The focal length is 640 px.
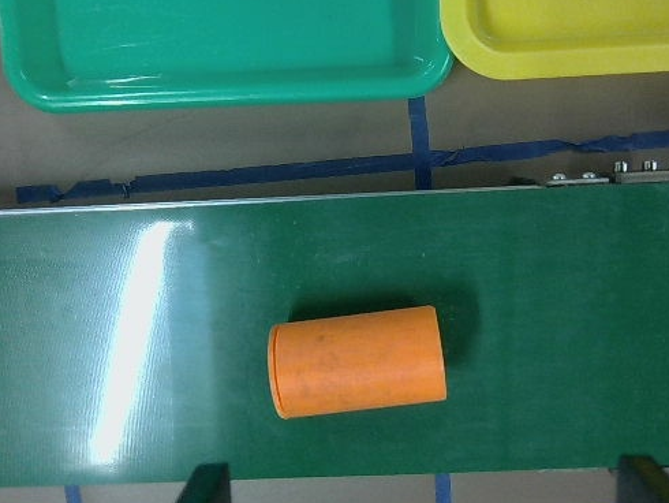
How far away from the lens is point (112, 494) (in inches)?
17.13

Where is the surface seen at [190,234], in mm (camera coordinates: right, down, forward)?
(-72, -9, 326)

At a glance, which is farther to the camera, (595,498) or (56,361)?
(595,498)

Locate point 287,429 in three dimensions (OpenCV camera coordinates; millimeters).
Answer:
(-25, 95, 341)

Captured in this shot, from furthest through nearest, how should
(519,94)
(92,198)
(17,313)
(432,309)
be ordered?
(92,198) → (519,94) → (17,313) → (432,309)

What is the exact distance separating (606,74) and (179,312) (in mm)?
258

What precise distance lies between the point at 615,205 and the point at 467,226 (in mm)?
73

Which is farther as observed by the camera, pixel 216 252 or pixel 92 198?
pixel 92 198

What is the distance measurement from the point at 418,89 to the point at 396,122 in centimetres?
3.3

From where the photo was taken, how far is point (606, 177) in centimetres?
31.1

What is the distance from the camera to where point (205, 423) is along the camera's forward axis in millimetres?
343

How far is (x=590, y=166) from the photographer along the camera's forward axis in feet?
1.216

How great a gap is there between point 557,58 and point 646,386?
178mm

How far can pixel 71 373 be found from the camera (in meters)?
0.344

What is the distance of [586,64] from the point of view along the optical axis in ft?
1.087

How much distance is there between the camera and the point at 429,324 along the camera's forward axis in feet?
1.003

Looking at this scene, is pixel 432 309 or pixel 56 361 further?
pixel 56 361

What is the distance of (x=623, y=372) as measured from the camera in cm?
32.0

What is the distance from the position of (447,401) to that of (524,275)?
0.255ft

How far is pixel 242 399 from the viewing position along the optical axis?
0.340m

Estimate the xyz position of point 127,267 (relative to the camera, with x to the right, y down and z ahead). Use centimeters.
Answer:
(-10.5, 0.8, 33.1)

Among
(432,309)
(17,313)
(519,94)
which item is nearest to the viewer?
(432,309)

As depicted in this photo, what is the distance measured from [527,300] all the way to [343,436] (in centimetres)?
12.1
